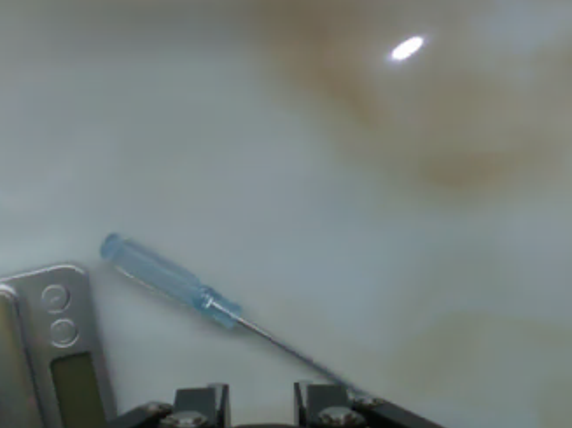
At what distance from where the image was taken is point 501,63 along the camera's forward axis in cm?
30.7

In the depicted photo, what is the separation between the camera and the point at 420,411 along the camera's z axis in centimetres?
31.6

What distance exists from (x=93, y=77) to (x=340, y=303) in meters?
0.124

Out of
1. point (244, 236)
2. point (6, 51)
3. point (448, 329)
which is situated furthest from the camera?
point (448, 329)

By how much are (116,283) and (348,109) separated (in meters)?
0.108

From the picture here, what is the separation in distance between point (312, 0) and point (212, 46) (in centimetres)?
4.1

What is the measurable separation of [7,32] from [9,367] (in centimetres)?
11.5

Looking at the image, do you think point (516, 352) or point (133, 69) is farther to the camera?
point (516, 352)

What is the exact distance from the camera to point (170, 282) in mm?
290

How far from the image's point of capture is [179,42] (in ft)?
0.925

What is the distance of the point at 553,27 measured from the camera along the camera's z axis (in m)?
0.309

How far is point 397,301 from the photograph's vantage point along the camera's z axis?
0.309 meters

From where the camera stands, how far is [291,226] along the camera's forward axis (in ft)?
0.977

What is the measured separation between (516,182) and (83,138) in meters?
0.168

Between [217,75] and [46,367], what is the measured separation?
11.9 centimetres

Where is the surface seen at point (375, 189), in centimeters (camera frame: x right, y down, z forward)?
(3.4, -0.9, 30.3)

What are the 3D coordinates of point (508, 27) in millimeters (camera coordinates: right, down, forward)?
(86, -73, 305)

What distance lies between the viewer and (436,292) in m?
0.312

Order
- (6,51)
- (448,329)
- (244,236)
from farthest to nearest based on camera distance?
(448,329) > (244,236) > (6,51)

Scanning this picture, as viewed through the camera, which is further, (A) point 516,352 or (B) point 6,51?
(A) point 516,352

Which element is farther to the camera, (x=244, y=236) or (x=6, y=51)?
(x=244, y=236)

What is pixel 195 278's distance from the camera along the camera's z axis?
0.959 feet

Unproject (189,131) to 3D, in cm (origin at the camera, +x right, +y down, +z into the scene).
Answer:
(-3.5, -3.0, 28.6)
